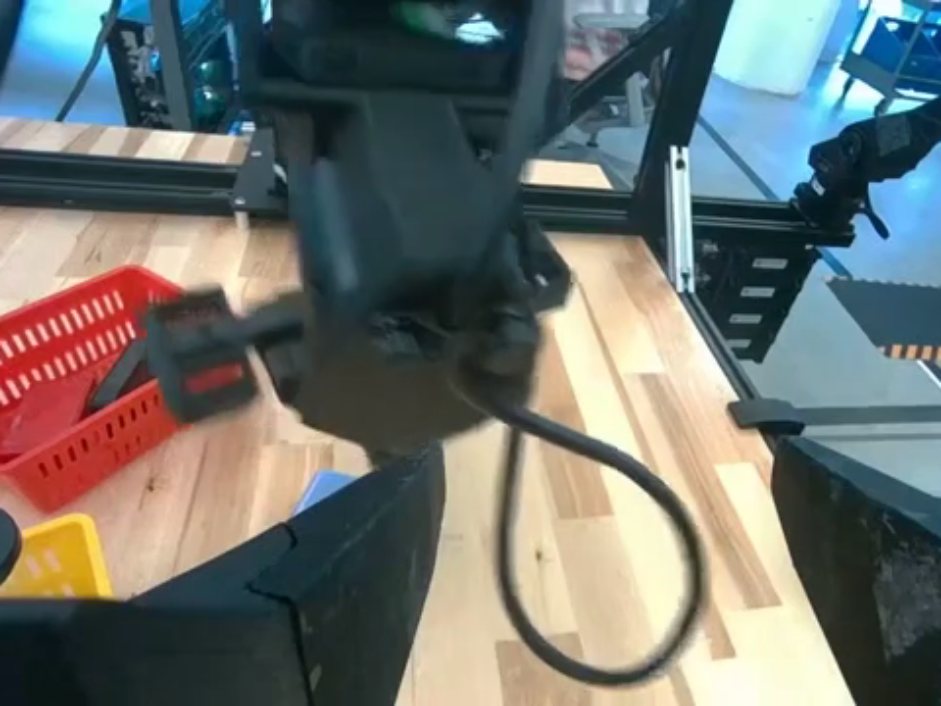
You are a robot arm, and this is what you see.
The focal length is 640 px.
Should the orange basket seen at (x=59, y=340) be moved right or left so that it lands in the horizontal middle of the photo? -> right
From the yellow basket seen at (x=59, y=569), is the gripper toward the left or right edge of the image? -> right
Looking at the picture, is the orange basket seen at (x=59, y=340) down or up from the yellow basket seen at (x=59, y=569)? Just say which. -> up
